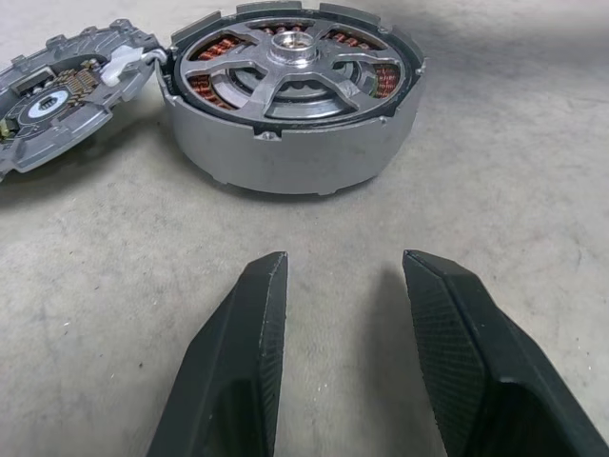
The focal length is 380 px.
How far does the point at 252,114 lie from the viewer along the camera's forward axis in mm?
112

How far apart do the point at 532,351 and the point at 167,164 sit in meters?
0.12

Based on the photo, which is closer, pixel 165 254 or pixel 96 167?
pixel 165 254

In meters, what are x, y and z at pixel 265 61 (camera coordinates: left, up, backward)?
(0.013, 0.059, -0.131)

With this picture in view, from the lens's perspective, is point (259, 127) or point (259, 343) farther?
point (259, 127)

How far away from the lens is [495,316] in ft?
0.24

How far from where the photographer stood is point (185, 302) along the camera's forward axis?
0.10 metres

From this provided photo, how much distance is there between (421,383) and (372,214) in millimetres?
53

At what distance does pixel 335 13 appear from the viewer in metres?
0.16

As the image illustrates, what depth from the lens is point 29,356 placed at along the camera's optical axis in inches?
3.60

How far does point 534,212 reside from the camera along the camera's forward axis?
12.3 cm

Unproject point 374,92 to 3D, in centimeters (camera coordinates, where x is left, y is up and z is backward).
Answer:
(-2.4, 4.7, -12.8)

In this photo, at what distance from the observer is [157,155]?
14.0 cm

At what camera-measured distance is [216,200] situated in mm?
125

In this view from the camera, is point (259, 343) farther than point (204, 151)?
No

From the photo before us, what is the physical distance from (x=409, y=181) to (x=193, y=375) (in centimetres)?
9.5

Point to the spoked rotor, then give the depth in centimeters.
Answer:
(290,71), 12.5 centimeters
